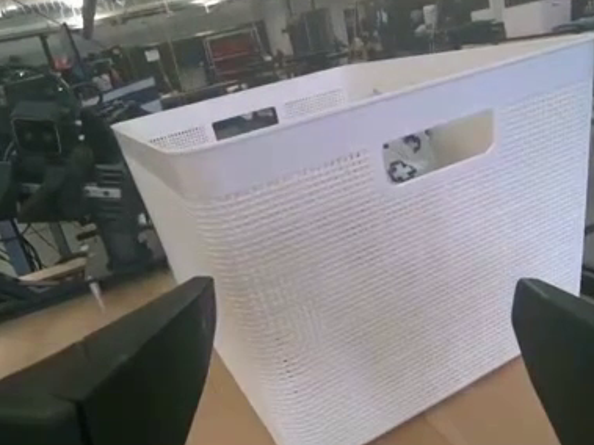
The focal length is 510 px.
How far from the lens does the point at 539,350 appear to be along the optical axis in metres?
0.099

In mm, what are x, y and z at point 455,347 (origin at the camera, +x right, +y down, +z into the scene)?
(106, 83, 334)

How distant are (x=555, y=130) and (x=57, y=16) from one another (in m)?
5.176

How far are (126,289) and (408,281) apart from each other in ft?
1.601

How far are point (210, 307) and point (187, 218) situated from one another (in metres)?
0.177

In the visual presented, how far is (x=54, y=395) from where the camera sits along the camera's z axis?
0.062 metres

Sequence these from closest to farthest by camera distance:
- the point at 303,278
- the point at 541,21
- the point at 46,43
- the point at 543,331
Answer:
1. the point at 543,331
2. the point at 303,278
3. the point at 541,21
4. the point at 46,43

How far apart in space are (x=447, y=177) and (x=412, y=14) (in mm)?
4630

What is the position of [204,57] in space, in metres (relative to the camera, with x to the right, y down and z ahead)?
(-0.894, -1.616, 5.016)

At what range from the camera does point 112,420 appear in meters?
0.064

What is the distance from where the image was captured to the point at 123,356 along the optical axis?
72 millimetres

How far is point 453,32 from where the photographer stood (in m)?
4.187

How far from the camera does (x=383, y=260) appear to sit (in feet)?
0.959

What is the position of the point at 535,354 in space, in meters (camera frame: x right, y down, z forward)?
(0.050, 0.028, 0.103)

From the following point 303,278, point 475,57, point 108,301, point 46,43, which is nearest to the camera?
point 303,278

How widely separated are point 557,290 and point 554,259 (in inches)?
10.95

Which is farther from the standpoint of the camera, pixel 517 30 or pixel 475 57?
pixel 517 30

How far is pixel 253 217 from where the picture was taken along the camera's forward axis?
0.258 metres

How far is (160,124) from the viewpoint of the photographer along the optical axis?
1.831 ft

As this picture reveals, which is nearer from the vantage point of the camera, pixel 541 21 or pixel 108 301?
pixel 108 301

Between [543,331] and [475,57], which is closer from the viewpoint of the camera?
[543,331]

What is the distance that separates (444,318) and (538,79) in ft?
0.528

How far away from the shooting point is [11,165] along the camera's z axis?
21.53 inches
